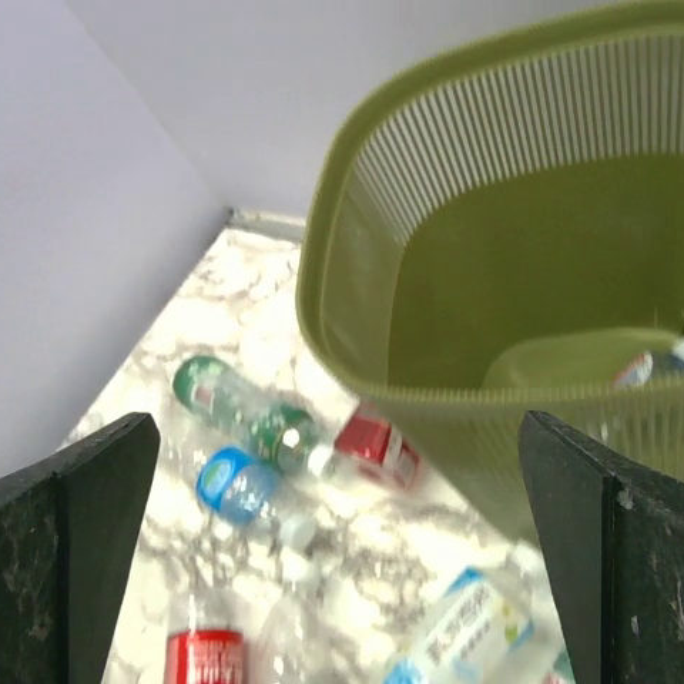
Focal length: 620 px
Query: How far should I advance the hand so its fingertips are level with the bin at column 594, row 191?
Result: Approximately 11.3 in.
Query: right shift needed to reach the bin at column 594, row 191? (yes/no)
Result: Yes.
